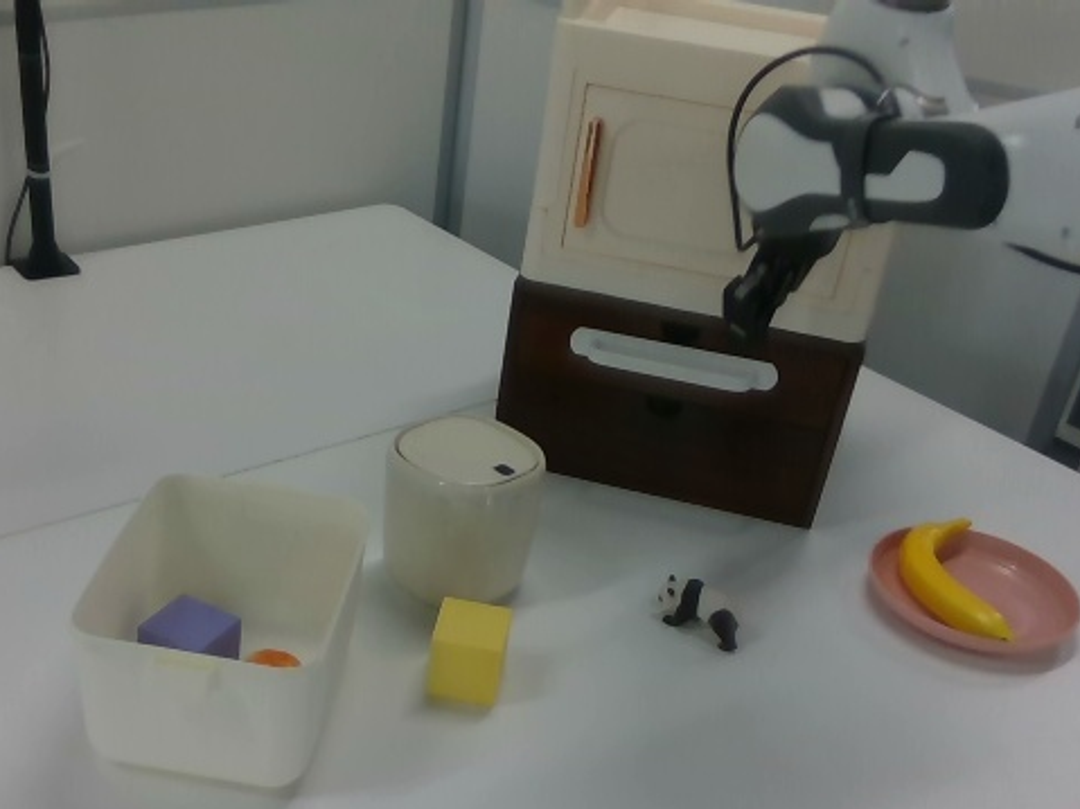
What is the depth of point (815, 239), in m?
1.131
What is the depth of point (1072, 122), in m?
0.761
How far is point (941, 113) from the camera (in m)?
0.954
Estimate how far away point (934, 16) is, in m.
0.965
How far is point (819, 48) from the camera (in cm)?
102.3
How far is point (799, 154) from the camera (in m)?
0.924
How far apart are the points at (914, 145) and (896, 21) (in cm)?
18.6
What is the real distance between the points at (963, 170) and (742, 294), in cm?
36.9
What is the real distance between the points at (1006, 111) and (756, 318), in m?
0.431
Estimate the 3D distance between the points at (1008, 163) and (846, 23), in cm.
26.0
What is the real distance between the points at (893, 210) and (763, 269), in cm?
31.4
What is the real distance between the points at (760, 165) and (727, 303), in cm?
25.0
